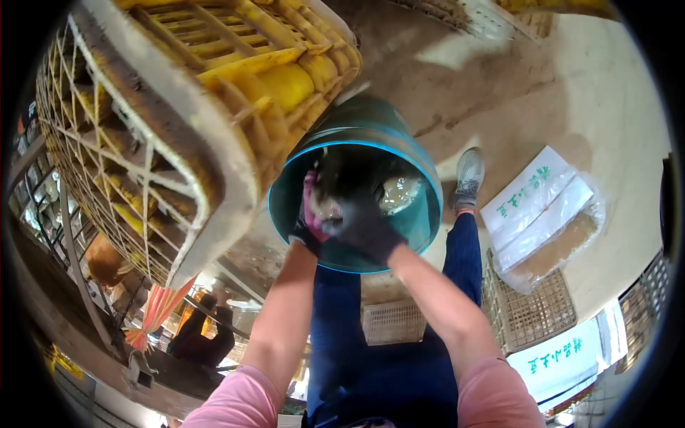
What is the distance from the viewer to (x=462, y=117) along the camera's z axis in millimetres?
531

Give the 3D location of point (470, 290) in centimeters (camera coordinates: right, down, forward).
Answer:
(33.8, 21.7, 47.9)

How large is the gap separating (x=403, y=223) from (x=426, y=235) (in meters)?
0.107

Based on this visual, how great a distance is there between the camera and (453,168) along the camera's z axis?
2.132ft

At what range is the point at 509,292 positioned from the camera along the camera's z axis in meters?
0.652

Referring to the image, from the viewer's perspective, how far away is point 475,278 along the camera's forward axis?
49.9 cm

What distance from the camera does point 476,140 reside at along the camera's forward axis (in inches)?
22.04

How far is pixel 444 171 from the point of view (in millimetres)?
672

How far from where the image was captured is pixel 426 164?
11.92 inches

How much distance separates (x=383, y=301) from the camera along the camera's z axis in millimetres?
1318

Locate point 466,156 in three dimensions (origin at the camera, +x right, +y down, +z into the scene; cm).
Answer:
(39.1, -16.4, 60.2)

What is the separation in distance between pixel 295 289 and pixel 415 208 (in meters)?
0.311

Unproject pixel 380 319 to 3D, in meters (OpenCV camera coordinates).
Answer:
(0.234, 0.681, 1.206)

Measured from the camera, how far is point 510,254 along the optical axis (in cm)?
50.2
